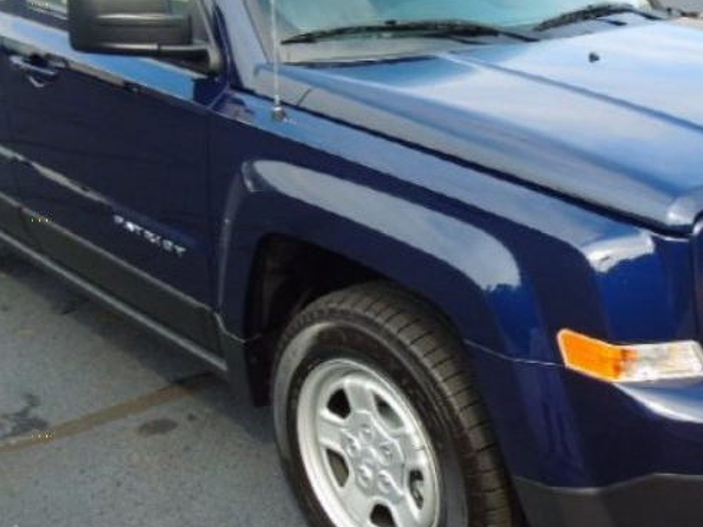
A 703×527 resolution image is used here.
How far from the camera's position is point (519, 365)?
224cm

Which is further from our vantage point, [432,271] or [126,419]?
[126,419]

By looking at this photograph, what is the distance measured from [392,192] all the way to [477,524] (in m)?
0.80

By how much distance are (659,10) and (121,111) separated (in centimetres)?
191

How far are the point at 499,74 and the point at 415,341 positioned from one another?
780mm

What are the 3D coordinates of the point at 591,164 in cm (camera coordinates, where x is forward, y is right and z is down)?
(222, 50, -21)

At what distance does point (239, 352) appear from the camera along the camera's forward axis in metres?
3.11

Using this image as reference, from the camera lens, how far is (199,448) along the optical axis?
365 centimetres

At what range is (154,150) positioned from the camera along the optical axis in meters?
3.27

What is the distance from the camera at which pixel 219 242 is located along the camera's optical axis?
121 inches

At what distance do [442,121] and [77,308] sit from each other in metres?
2.79

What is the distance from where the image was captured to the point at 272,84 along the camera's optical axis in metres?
2.84

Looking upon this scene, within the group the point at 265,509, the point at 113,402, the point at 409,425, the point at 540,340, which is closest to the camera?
the point at 540,340

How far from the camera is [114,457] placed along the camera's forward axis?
11.9 ft

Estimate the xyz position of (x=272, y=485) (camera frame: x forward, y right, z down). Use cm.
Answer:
(341, -24, 70)

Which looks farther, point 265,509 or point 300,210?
point 265,509

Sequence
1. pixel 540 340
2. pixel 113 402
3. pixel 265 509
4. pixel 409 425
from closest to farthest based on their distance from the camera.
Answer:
pixel 540 340, pixel 409 425, pixel 265 509, pixel 113 402

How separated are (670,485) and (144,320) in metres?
1.99

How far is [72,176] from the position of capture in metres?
3.72

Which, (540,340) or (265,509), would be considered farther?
(265,509)

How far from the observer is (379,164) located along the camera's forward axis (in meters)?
2.53

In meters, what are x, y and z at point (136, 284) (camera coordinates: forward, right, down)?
(3.56, -0.70, 0.07)

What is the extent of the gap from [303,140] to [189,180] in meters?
0.56
